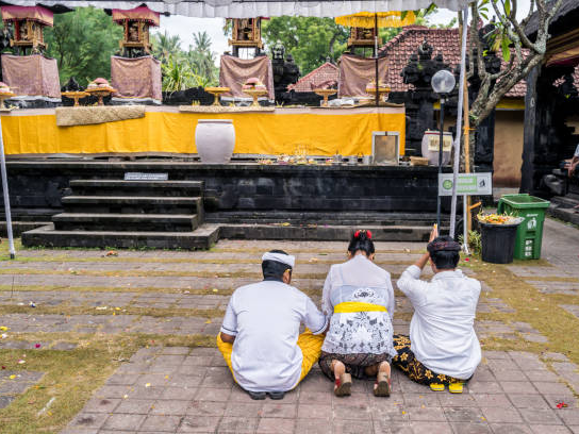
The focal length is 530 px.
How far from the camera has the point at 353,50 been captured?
22.5 m

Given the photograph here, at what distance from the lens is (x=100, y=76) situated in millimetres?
38400

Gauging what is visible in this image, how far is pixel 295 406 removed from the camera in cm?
412

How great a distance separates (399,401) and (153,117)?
9886 millimetres

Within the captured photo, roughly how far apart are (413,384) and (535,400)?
940mm

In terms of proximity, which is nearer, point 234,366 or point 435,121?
point 234,366

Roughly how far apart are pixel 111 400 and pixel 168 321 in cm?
185

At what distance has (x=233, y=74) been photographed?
64.4 ft

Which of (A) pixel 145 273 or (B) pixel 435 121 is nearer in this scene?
(A) pixel 145 273

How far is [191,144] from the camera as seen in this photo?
12635 mm

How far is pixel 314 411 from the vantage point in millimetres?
4053

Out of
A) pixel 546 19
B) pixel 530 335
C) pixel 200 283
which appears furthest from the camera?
pixel 546 19

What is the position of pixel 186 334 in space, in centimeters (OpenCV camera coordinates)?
(-109, 125, 564)

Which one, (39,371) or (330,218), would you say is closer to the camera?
(39,371)

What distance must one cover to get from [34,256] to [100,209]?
175 centimetres

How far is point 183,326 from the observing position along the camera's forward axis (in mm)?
5899

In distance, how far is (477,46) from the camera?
9481 mm

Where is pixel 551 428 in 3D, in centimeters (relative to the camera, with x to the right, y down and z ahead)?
(188, 151, 386)

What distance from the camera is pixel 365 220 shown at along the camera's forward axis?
1094cm

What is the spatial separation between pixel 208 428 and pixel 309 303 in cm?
126

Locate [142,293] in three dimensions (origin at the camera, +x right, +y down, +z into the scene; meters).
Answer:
(-1.96, 1.01, 7.05)

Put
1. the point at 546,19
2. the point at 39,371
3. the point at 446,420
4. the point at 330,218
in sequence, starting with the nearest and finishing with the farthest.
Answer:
the point at 446,420
the point at 39,371
the point at 546,19
the point at 330,218

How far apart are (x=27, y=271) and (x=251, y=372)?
5.34 metres
